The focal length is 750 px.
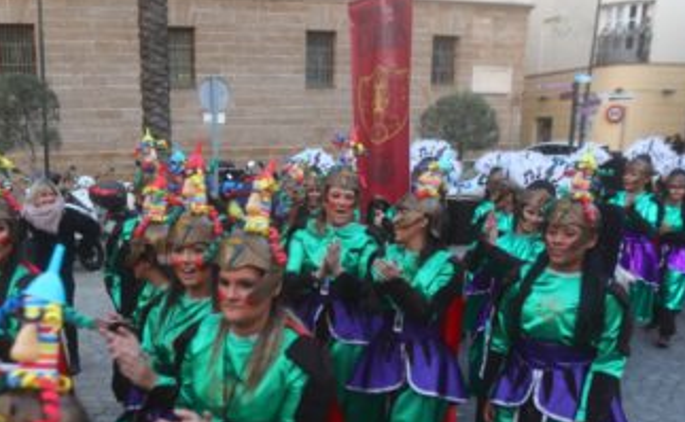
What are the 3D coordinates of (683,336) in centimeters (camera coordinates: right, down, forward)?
(363, 139, 875)

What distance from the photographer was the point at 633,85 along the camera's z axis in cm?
3149

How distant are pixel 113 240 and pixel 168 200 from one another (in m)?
1.34

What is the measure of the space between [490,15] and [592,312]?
22.6 metres

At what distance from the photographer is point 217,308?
2.90 metres

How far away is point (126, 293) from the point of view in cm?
500

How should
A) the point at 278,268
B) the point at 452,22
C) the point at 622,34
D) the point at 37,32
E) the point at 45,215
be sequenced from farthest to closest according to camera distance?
the point at 622,34
the point at 452,22
the point at 37,32
the point at 45,215
the point at 278,268

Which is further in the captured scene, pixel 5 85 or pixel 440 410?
pixel 5 85

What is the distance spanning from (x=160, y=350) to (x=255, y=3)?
19353 mm

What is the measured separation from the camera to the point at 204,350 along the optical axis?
258 centimetres

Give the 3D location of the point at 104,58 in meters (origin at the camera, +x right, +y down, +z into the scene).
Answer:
(-6.33, -4.08, 19.70)

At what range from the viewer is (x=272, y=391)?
2413 mm

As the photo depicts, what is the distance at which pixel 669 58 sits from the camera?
3185 centimetres

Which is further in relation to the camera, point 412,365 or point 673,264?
point 673,264

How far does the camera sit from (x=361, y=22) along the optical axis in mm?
6183

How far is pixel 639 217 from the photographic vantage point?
25.8ft

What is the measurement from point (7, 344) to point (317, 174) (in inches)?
170

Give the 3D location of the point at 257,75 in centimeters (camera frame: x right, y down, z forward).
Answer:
(-247, -382, 2170)

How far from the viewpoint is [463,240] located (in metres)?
13.5

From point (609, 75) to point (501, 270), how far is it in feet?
95.6

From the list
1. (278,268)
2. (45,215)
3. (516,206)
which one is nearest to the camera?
(278,268)

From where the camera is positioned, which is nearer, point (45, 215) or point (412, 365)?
point (412, 365)

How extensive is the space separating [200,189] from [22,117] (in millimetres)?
12617
